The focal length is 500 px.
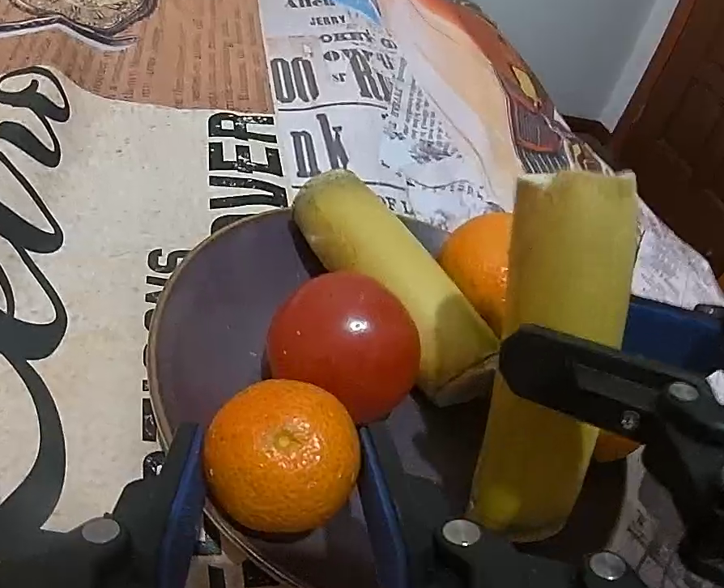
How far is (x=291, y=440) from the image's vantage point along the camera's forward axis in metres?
0.101

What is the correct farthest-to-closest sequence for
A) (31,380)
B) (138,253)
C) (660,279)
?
(660,279)
(138,253)
(31,380)

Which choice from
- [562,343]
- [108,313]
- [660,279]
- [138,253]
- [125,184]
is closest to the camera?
[562,343]

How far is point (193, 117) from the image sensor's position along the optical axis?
0.276m

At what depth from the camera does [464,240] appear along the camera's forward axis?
21.0cm

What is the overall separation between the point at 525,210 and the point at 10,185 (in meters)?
0.207

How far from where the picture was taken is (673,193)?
1748 mm

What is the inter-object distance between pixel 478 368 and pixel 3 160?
22.2 centimetres

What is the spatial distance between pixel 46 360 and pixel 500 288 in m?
0.176

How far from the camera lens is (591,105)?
1.935 m

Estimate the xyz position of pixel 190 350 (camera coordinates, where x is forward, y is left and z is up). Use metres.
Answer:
(0.154, 0.055, -0.018)

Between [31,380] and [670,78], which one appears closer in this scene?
[31,380]

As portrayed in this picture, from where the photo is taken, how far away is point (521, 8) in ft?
4.589

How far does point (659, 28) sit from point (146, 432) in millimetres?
2274

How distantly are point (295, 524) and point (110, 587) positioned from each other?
0.149 feet

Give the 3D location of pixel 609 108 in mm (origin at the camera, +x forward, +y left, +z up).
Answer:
(1945, -1142, 825)

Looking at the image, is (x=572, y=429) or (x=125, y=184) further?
(x=125, y=184)

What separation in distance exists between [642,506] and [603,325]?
133 mm

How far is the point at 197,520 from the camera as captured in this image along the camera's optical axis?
0.090m

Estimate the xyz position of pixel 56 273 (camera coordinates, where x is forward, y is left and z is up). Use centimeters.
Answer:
(17.8, 12.6, 1.0)

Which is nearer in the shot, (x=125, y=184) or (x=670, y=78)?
(x=125, y=184)

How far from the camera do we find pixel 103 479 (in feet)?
0.424

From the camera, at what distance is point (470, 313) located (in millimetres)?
181
